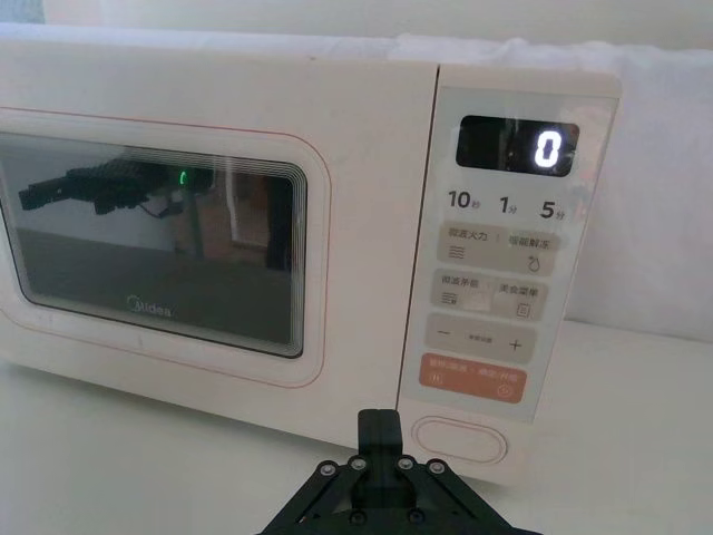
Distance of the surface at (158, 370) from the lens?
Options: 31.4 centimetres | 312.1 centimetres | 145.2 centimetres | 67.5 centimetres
31.4 centimetres
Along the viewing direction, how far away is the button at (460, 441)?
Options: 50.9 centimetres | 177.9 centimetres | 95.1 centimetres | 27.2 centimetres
27.2 centimetres
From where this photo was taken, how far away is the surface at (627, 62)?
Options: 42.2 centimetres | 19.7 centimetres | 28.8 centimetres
42.2 centimetres
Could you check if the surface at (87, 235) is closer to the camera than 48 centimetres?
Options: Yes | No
Yes
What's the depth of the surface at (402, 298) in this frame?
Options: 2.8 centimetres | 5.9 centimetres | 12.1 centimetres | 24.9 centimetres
24.9 centimetres
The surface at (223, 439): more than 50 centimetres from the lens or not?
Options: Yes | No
No
